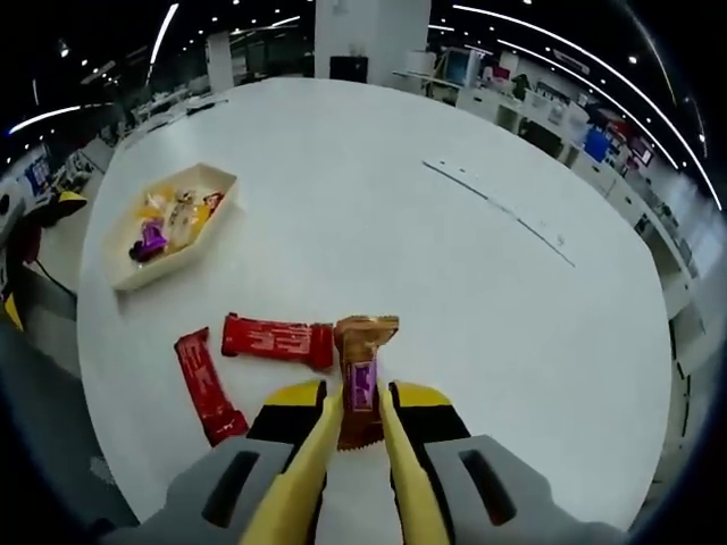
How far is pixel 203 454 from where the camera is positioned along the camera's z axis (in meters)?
0.111

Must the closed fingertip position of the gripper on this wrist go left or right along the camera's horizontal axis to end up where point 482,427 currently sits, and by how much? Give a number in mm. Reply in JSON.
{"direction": "right", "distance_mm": 80}

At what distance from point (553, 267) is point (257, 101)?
3.275 ft

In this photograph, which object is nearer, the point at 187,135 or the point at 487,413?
the point at 487,413

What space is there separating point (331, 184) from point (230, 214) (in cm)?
13.5

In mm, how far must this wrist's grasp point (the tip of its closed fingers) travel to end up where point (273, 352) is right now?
78

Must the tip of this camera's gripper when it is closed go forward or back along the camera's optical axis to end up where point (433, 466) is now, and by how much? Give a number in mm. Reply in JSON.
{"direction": "back", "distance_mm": 81}

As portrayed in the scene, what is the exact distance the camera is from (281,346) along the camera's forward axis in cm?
15.8

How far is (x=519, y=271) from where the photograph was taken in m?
0.228

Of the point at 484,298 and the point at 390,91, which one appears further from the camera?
the point at 390,91

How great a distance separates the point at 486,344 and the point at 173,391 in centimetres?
26.5

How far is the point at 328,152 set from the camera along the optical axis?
1.170 ft

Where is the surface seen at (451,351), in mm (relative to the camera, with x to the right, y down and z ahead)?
(73, 59, 174)

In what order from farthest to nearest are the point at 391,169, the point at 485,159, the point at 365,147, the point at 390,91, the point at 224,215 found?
the point at 390,91 → the point at 485,159 → the point at 365,147 → the point at 391,169 → the point at 224,215

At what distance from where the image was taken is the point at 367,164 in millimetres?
337

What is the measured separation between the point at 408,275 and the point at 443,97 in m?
3.702

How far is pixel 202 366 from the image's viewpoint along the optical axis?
0.141 m

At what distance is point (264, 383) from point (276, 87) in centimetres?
127.3

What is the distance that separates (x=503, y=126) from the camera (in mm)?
1722

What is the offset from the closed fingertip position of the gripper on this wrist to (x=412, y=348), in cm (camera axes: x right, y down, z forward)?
(3.0, -0.1, 4.8)

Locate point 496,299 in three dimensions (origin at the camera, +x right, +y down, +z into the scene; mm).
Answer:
(133, 21, 205)

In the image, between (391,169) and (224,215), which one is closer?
(224,215)

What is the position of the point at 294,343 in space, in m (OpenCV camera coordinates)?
(-0.045, 0.046, 0.161)

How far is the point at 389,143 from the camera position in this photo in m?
0.394

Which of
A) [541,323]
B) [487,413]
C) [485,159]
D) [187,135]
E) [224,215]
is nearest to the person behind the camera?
[487,413]

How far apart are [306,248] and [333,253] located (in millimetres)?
28

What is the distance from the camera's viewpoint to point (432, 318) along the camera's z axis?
19.1 centimetres
